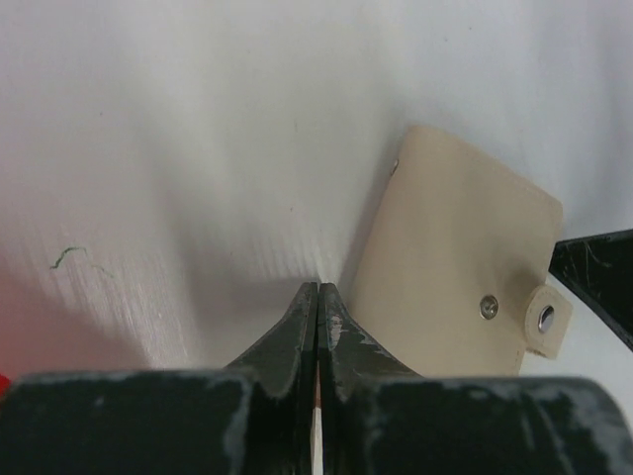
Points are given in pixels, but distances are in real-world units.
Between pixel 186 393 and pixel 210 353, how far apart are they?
11.6cm

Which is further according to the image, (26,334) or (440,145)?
(440,145)

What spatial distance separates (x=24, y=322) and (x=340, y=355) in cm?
10.3

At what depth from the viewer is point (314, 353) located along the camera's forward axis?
0.304 ft

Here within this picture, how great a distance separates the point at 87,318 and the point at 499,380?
0.13 metres

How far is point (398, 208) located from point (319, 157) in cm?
3.3

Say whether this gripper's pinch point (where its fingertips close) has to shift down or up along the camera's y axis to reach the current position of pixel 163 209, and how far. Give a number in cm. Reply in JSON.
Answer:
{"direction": "up", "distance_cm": 2.8}

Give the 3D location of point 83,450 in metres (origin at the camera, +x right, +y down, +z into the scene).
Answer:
(-0.016, 0.015, 0.030)

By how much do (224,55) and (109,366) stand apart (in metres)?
0.11

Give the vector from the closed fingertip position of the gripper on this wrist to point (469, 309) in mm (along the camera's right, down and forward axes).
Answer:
(54, 7, 2)

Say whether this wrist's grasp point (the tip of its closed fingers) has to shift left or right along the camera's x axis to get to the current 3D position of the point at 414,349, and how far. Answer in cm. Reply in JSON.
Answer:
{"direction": "right", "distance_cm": 3.3}

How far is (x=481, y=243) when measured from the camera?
0.501ft

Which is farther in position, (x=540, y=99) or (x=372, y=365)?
(x=540, y=99)

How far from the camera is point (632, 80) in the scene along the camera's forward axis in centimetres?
19.2

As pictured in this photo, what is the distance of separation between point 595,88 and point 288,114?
141mm

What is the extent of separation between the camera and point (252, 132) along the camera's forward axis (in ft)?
0.48

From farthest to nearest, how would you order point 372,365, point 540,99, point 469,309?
point 540,99 > point 469,309 > point 372,365

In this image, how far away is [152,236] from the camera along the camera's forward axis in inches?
5.45

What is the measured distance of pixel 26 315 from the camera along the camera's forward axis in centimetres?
12.9

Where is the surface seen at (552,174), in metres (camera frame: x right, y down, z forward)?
(0.101, -0.027, 0.179)

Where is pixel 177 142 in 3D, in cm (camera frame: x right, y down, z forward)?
(-4.5, -3.1, 14.1)

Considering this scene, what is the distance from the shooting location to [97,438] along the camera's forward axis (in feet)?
0.10

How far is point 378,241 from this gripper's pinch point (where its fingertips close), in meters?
0.03

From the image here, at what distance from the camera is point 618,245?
0.487ft

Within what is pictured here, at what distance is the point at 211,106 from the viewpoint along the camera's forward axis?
14.3 cm

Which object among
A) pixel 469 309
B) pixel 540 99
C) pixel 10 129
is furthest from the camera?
pixel 540 99
